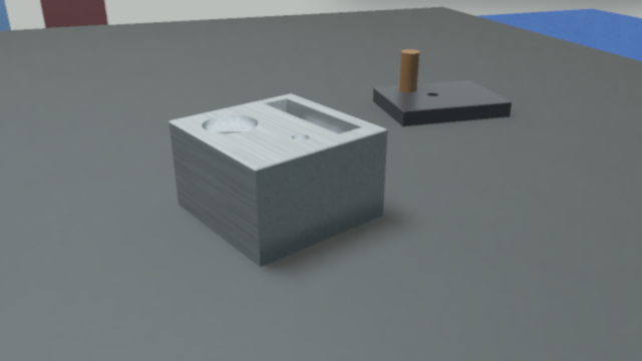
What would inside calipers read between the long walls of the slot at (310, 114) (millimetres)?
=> Approx. 16 mm.
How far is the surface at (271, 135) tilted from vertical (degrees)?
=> Approx. 90 degrees.
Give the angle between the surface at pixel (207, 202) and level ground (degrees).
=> Approx. 90 degrees.
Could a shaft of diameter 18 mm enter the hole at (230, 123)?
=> Yep.
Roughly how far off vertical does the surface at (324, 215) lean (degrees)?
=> Approx. 0 degrees.
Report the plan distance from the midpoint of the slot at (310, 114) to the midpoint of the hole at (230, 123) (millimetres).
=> Approx. 44 mm.
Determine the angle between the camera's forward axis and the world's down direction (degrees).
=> Approx. 65 degrees.
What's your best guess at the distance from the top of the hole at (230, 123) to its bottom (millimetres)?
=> Approx. 9 mm.
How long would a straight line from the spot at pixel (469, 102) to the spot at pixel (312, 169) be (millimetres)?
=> Approx. 230 mm.
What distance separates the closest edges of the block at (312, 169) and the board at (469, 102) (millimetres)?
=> Approx. 113 mm.
